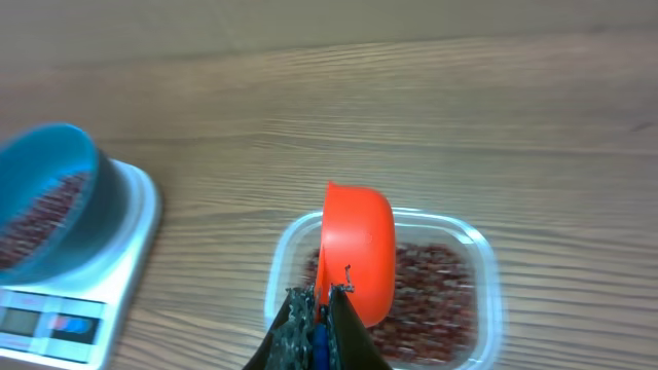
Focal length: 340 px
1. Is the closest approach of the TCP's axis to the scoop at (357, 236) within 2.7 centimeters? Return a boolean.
True
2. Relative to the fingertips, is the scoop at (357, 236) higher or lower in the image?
In the image, the scoop at (357, 236) appears higher than the fingertips.
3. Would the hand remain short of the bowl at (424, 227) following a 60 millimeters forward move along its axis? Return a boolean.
True
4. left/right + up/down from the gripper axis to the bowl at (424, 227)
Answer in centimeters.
Shift 7.3 centimeters right and 6.4 centimeters down.
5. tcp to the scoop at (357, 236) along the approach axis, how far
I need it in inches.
Still 1.4 inches.
